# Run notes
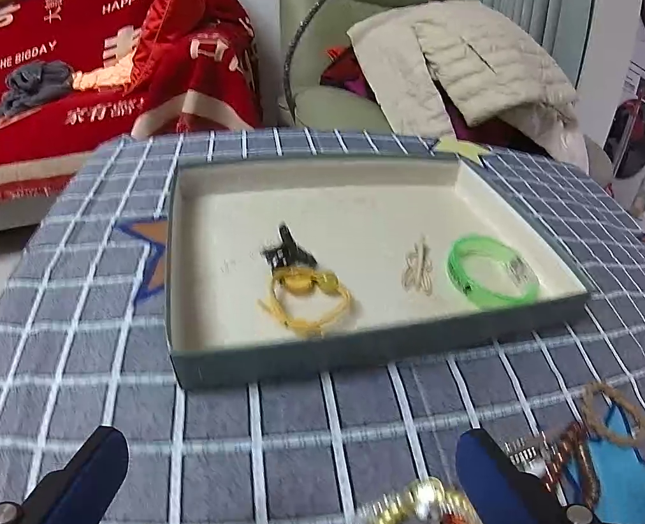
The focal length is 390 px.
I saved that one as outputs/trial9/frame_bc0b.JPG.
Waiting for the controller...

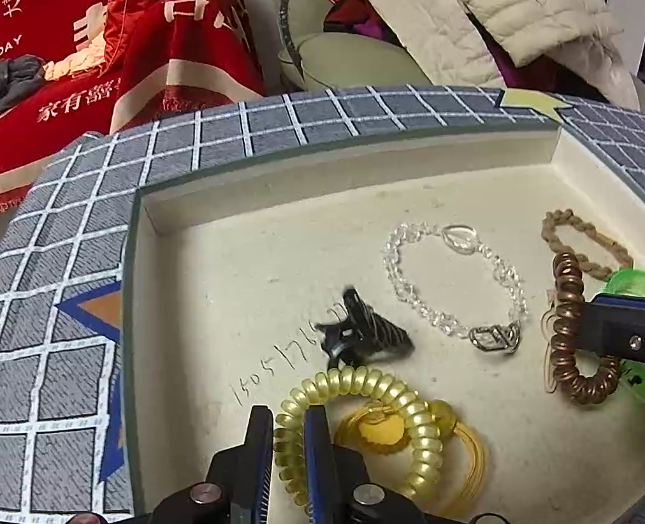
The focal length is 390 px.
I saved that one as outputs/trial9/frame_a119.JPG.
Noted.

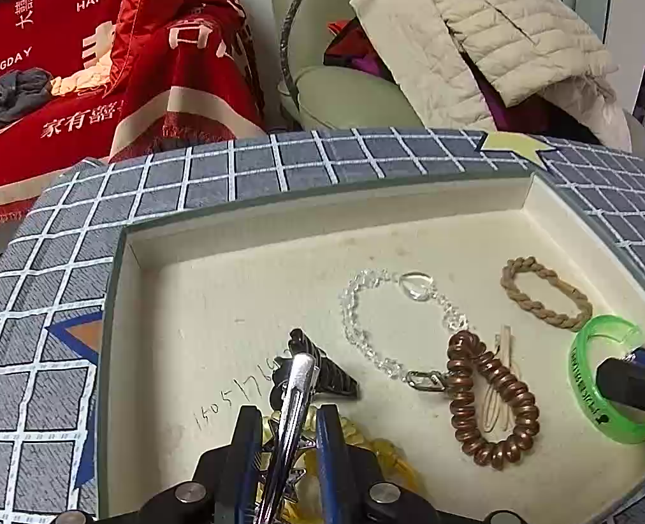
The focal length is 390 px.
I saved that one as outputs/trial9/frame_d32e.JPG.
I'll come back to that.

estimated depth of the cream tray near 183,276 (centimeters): 22
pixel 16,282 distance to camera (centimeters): 22
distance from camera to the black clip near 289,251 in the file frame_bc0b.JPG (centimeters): 23
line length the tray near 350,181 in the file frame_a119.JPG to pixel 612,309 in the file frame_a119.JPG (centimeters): 15
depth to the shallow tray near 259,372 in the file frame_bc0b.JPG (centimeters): 17
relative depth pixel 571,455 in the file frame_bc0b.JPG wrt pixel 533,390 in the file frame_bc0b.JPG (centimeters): -3
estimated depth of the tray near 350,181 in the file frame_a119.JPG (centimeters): 23
